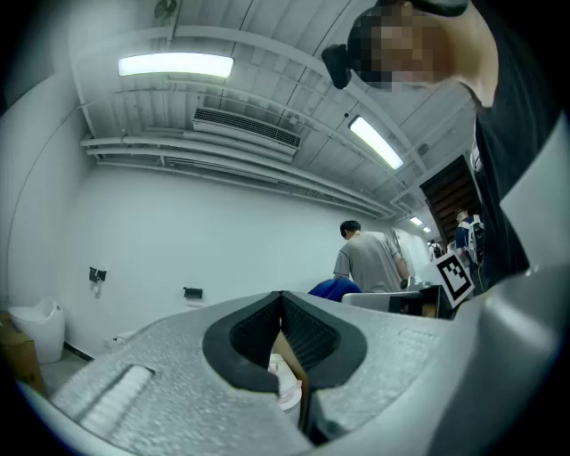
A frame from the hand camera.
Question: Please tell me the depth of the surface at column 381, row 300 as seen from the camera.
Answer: Measured from the camera, the surface at column 381, row 300 is 0.4 feet away.

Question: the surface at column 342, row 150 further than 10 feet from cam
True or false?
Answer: false

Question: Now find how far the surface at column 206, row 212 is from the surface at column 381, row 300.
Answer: In the real scene, the surface at column 381, row 300 and the surface at column 206, row 212 are separated by 5.8 feet, point to point.

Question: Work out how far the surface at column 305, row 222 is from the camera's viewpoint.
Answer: Seen from the camera, the surface at column 305, row 222 lies at a depth of 6.9 feet.

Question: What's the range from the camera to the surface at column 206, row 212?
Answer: Looking through the camera, the surface at column 206, row 212 is about 5.0 feet away.

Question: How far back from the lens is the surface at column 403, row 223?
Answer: The depth at the surface at column 403, row 223 is 11.7 feet.

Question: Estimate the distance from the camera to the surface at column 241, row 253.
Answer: The photo places the surface at column 241, row 253 at a depth of 4.9 feet.

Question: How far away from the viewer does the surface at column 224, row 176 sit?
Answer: The photo places the surface at column 224, row 176 at a depth of 5.9 feet.

